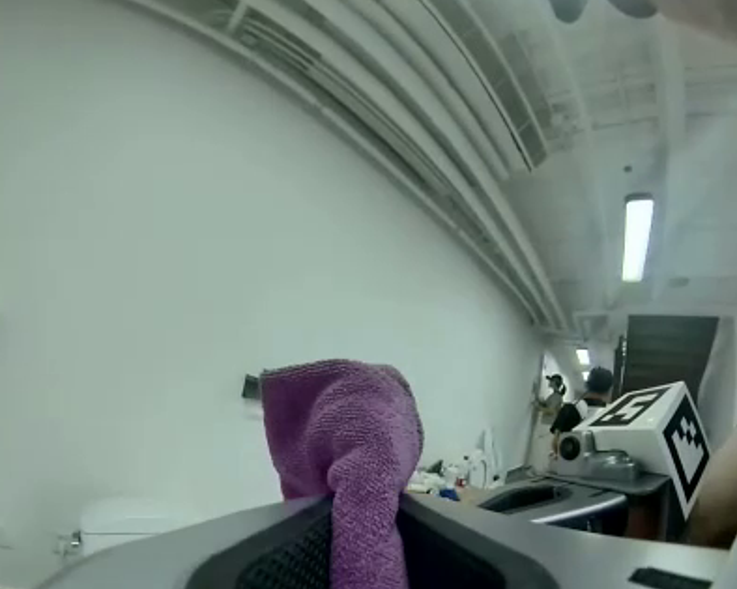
Measure how far the cloth near (x=346, y=442) and the point at (x=341, y=558) are from each other. Use a full sentence.

The cloth near (x=346, y=442) and the point at (x=341, y=558) sit about 4 centimeters from each other.

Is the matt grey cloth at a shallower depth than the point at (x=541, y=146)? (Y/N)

I'd need a view that shows the matt grey cloth, and this one doesn't.

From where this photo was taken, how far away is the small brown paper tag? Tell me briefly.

I don't see a small brown paper tag.

